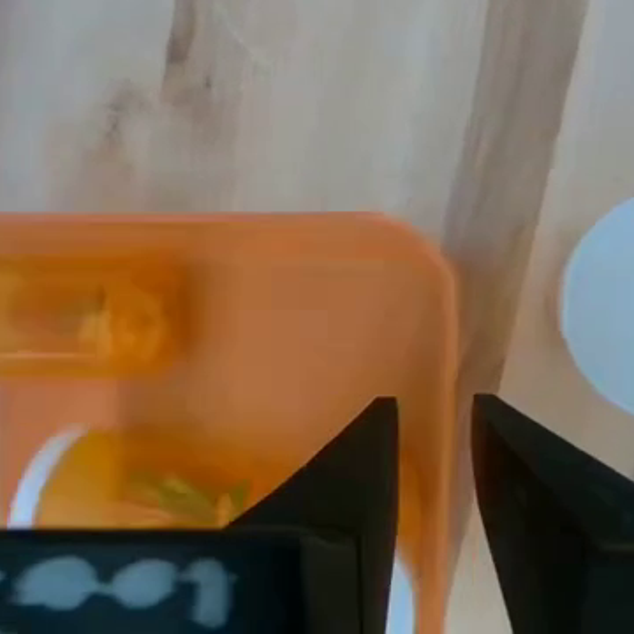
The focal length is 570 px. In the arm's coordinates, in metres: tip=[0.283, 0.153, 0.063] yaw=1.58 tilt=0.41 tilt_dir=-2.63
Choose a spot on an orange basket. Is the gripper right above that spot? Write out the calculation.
Orange basket: at (323, 314)
Where the gripper would land: (467, 384)
Offset right in the picture ≈ -0.047 m
Offset up in the picture ≈ 0.022 m
Picture right, in the arm's axes = (cos(yaw), sin(yaw)) = (cos(1.58), sin(1.58)) = (-0.009, 1.000)
Picture up, in the arm's axes = (-sin(yaw), cos(yaw)) = (-1.000, -0.009)
Move = offset right × picture right + offset up × picture up = -0.047 × (-0.009, 1.000) + 0.022 × (-1.000, -0.009) = (-0.022, -0.047) m
Target = tip + move = (0.283, 0.153) + (-0.022, -0.047) = (0.261, 0.106) m
Distance to move = √((-0.022)² + (-0.047)²) = 0.052 m
Lined up (within 0.02 m)? 0.052 ≥ 0.02, so no
